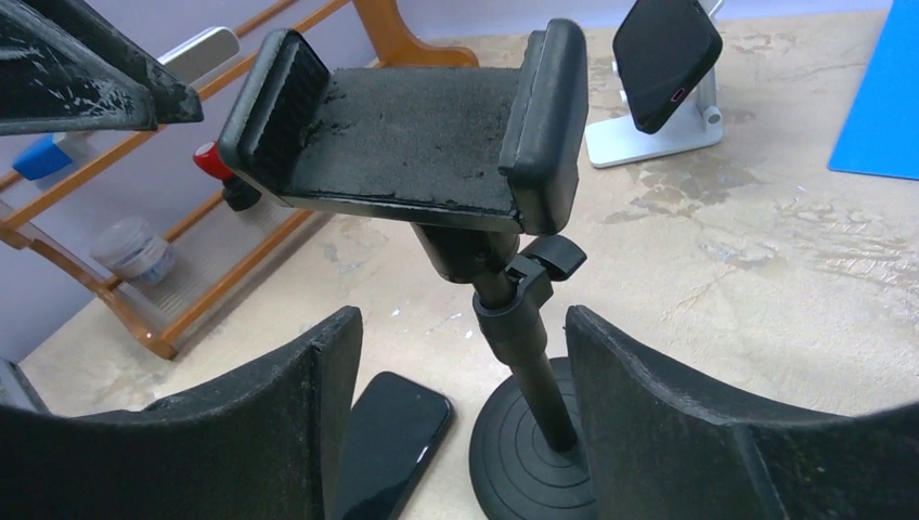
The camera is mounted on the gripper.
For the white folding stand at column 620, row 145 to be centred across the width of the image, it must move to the left.
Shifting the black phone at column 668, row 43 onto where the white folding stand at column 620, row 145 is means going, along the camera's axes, 1 cm to the left, 5 cm down and 9 cm forward.
